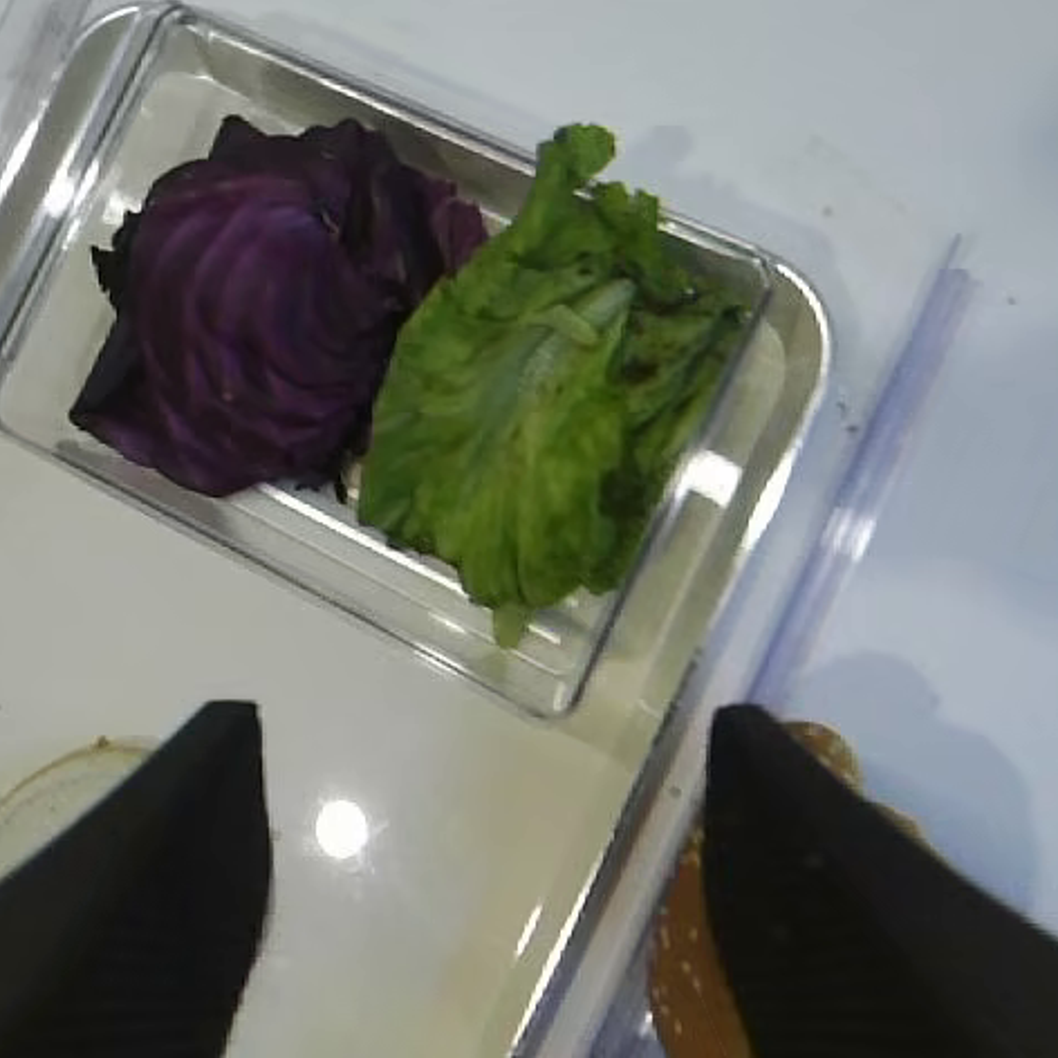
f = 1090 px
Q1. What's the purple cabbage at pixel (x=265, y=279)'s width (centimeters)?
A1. I'd put it at 9.3 centimeters.

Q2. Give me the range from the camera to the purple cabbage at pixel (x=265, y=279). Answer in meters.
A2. 0.307 meters.

